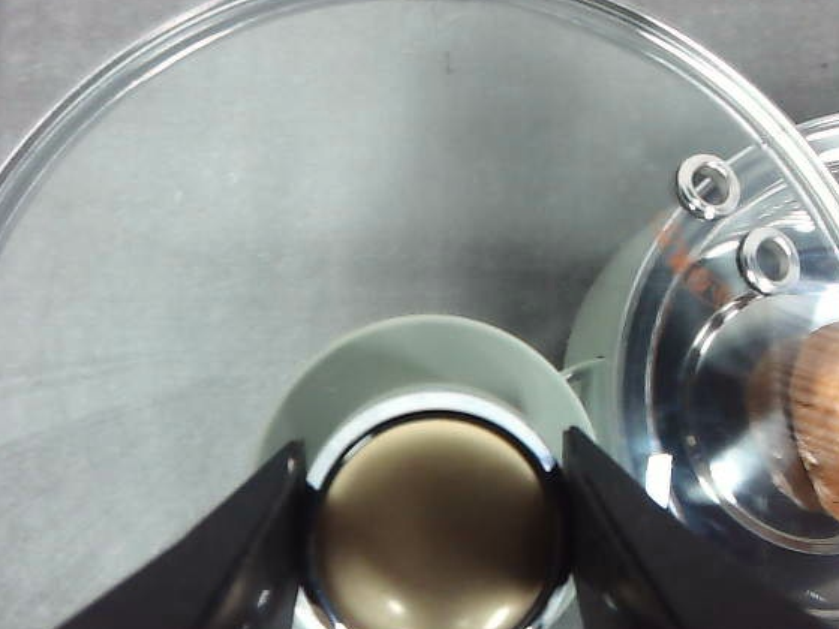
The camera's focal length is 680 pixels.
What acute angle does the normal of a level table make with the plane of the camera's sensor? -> About 78°
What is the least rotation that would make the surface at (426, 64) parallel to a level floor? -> About 0°
